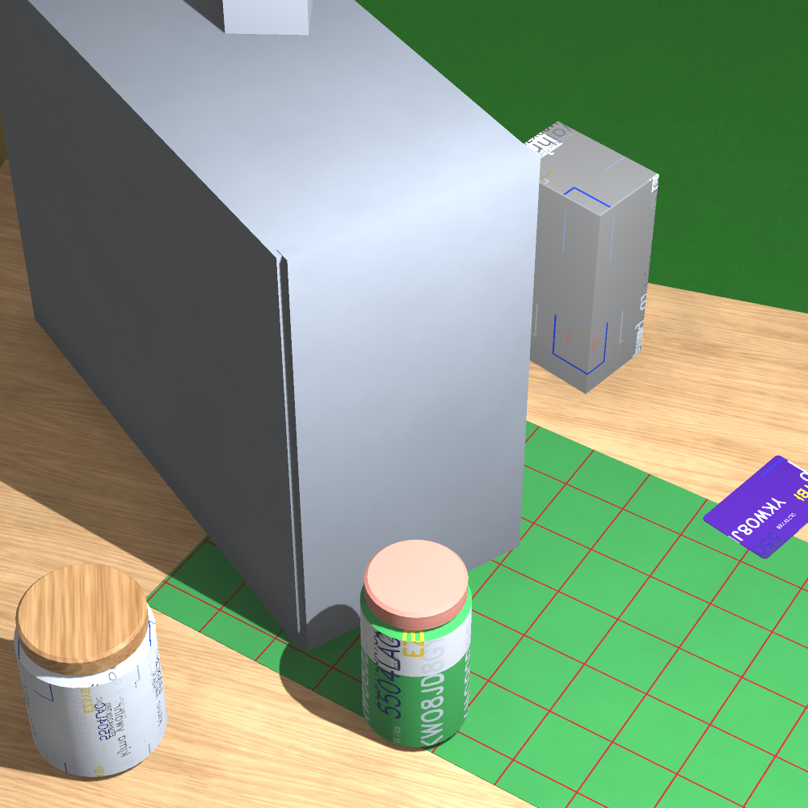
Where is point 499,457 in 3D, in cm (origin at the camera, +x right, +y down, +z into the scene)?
(6.1, 3.4, 130.2)

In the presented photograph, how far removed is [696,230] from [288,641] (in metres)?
1.457

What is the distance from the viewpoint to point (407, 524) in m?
1.289

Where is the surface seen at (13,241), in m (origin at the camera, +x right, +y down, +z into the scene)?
(-0.307, -0.128, 1.612)

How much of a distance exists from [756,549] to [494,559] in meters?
0.175

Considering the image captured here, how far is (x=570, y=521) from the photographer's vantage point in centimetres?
139.1

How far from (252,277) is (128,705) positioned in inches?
10.52

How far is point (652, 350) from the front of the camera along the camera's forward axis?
1.518 meters

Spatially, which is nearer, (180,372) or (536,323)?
(180,372)

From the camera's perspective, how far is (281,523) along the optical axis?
124.6 cm

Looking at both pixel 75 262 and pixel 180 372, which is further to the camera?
pixel 75 262

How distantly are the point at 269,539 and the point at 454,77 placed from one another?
67.61 inches

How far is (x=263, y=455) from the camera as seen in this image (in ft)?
4.027

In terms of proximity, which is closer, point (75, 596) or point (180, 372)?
point (75, 596)

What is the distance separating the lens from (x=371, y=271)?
1.130 metres

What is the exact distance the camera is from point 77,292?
1.424 meters

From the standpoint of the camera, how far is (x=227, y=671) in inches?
51.10
